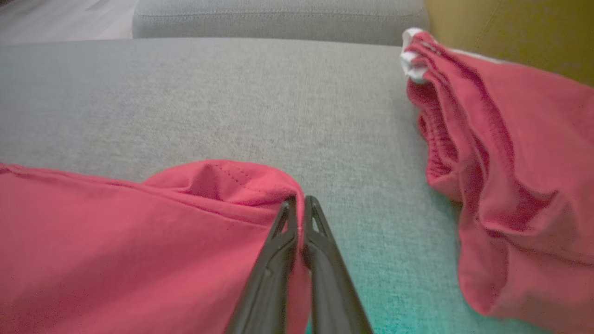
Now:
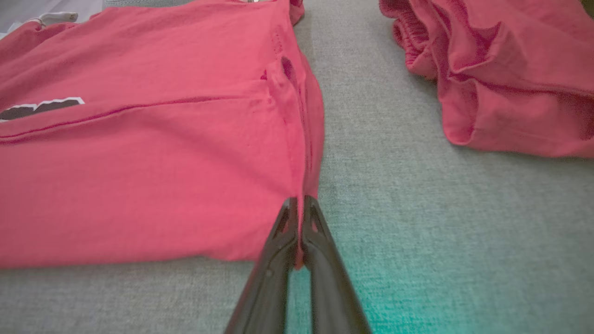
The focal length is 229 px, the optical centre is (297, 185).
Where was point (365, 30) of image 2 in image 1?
[387, 110]
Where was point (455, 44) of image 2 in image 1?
[491, 190]
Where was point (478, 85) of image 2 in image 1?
[511, 251]
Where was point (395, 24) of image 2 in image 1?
[421, 115]
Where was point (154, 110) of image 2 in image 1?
[123, 196]
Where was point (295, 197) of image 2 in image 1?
moved
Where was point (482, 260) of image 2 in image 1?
out of view
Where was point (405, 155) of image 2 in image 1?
[405, 309]
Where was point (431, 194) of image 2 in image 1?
out of view
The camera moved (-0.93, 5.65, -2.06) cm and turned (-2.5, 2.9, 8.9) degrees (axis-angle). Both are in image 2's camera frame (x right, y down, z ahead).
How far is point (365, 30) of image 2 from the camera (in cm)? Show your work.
In image 1: (387, 110)
Lens distortion: small
Without the rotation = (387, 110) rotated by (2.5, -2.9, -8.9) degrees = (362, 88)
Shift in y = 88 - 30 = 58 px
Pixels from centre = 88 - 185 = -97 px
Depth = (focal length * move down - pixels from centre * move ahead) / shift = (229 * 5.65 - (-97) * (-2.06)) / 58 = (1293.85 - 199.82) / 58 = 1094.03 / 58 = 18.9 cm
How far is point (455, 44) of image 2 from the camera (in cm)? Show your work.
In image 1: (491, 190)
Lens distortion: small
Without the rotation = (491, 190) rotated by (2.5, -2.9, -8.9) degrees = (470, 152)
Shift in y = 152 - 44 = 108 px
Pixels from centre = 152 - 185 = -33 px
Depth = (focal length * move down - pixels from centre * move ahead) / shift = (229 * 5.65 - (-33) * (-2.06)) / 108 = (1293.85 - 67.98) / 108 = 1225.87 / 108 = 11.4 cm
